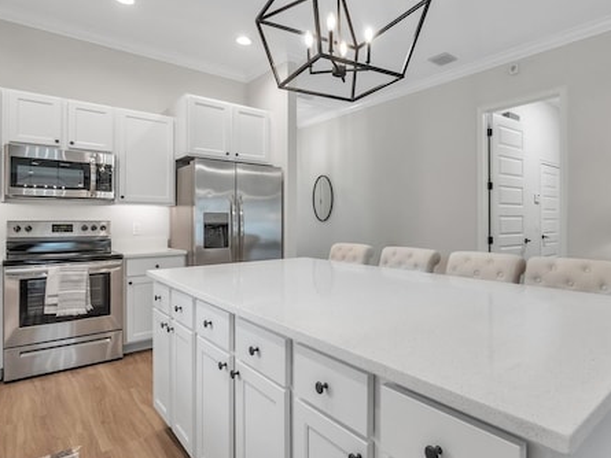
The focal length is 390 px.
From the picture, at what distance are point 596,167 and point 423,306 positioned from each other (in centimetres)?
294

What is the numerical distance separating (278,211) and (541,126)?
141 inches

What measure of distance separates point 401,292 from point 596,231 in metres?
2.67

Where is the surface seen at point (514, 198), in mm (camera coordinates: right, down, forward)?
(2414, -356, 4276)

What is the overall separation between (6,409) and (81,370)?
0.65 metres

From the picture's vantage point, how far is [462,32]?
3529 millimetres

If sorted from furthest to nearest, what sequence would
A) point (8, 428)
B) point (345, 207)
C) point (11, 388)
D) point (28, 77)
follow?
point (345, 207) > point (28, 77) > point (11, 388) > point (8, 428)

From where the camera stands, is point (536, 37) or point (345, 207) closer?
point (536, 37)

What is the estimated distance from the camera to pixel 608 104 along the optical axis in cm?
312

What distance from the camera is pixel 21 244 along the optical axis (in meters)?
3.51

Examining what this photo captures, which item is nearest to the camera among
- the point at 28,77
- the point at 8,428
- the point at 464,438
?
the point at 464,438

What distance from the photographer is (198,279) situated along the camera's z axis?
2132mm

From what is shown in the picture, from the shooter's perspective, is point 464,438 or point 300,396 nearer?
point 464,438

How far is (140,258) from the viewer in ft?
12.3

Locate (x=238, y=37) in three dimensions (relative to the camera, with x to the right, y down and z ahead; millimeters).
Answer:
(-624, -1843, 3915)

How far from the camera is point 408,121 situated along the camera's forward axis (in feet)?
16.3

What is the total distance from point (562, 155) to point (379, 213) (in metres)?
2.45

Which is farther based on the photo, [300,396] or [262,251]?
[262,251]

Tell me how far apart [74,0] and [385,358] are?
3.91 m

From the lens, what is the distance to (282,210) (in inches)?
168

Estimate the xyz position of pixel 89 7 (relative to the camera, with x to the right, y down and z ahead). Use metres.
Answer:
(-1.77, -1.84, 3.54)

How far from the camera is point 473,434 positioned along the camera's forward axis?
0.68 metres

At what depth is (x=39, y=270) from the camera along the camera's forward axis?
329 cm
